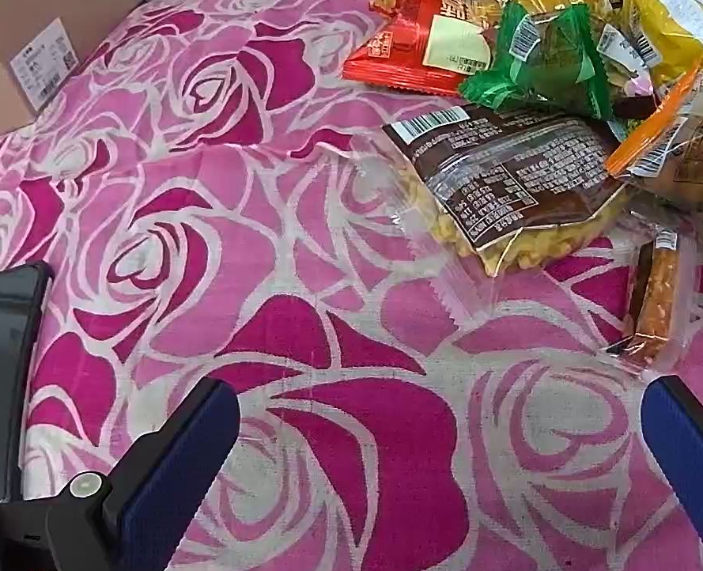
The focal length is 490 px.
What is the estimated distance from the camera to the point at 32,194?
285 millimetres

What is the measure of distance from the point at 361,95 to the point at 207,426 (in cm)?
20.6

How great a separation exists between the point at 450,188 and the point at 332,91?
0.13 meters

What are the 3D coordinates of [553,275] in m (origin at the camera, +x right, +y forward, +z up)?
(0.076, 0.174, 0.003)

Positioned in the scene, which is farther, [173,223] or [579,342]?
[173,223]

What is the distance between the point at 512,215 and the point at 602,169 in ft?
0.15

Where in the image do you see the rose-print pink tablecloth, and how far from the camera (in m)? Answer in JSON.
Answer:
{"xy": [296, 426], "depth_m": 0.165}

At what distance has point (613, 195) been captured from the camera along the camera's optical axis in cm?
15.9

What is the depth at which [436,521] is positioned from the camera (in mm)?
139

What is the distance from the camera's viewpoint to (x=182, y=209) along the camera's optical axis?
9.44 inches

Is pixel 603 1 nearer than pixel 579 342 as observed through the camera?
No

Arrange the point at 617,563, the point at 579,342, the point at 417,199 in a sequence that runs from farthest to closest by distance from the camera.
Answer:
the point at 417,199 > the point at 579,342 > the point at 617,563

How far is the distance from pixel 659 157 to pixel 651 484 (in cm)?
11.3

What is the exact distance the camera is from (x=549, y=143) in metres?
0.17

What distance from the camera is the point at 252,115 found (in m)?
0.27

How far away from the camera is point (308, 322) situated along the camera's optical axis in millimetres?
188

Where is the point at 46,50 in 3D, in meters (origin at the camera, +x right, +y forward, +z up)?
(-0.288, 0.341, 0.196)

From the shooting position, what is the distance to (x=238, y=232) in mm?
222
